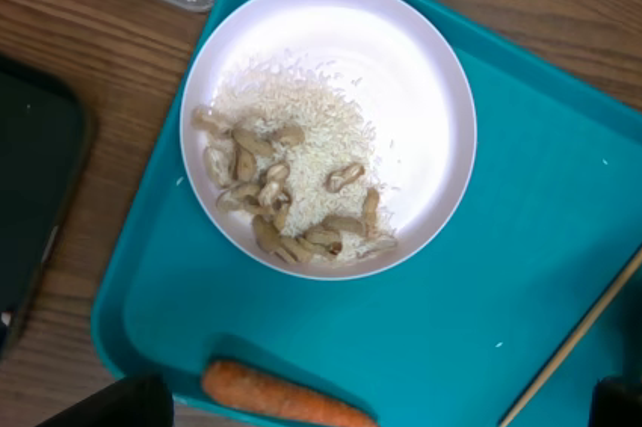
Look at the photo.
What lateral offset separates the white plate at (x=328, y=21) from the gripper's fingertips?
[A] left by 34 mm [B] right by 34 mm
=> A
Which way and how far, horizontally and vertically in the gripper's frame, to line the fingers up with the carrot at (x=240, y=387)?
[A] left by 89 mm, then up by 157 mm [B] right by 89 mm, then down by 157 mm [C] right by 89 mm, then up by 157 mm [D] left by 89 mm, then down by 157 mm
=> D
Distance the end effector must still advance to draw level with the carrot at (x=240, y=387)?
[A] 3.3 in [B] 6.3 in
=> B
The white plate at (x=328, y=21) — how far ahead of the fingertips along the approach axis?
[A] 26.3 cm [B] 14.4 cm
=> A
